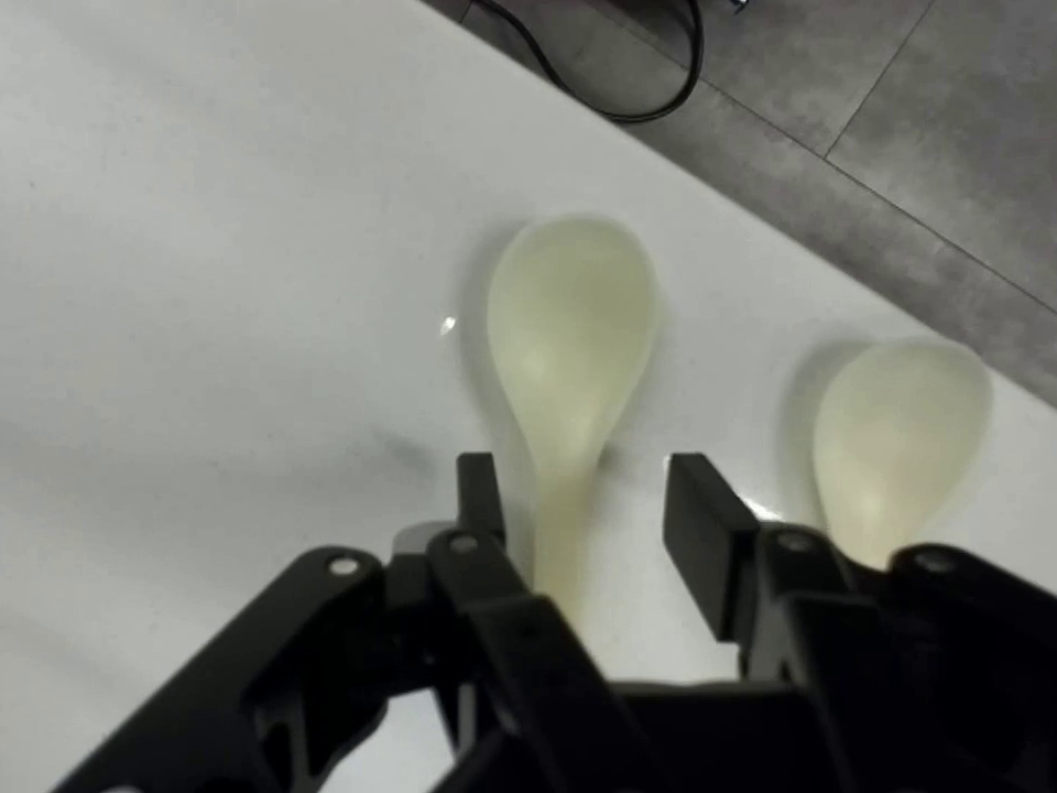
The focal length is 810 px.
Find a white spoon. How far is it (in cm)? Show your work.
Position in the image: (906, 400)
Endpoints: (826, 391), (956, 488)
Apparent span = √((956 - 826)² + (488 - 391)²) = 162 px
True span ≈ 3.6 cm
Distance = focal length · true span / apparent span = 810 · 3.6 / 162 = 18.0 cm
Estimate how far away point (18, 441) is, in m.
0.192
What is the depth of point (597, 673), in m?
0.090
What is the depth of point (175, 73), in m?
0.170
